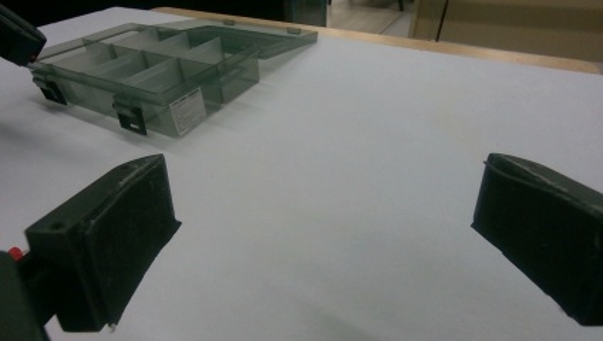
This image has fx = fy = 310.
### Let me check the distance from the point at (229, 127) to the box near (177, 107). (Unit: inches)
roughly 1.8 inches

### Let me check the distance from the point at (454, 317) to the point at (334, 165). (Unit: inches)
roughly 4.7 inches

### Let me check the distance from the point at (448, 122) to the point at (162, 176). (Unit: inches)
roughly 9.6 inches

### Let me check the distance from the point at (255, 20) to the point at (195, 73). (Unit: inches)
roughly 14.3 inches

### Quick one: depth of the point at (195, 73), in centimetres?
Close to 28.3 centimetres.

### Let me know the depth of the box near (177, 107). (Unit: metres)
It's about 0.242 metres away.

